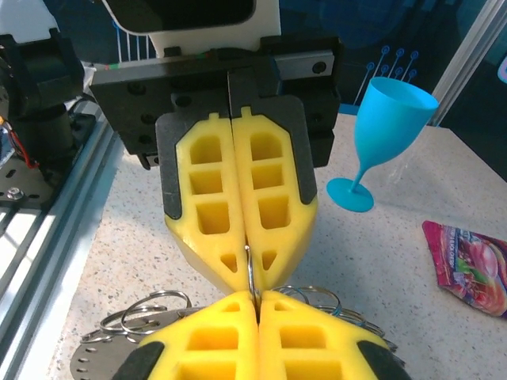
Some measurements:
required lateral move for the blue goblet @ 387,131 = right
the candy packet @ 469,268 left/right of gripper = right
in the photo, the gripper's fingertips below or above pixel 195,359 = above
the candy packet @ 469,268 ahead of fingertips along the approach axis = 22.2 centimeters
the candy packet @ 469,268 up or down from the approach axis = down
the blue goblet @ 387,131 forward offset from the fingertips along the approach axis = 28.7 centimeters
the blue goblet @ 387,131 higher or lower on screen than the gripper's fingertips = higher
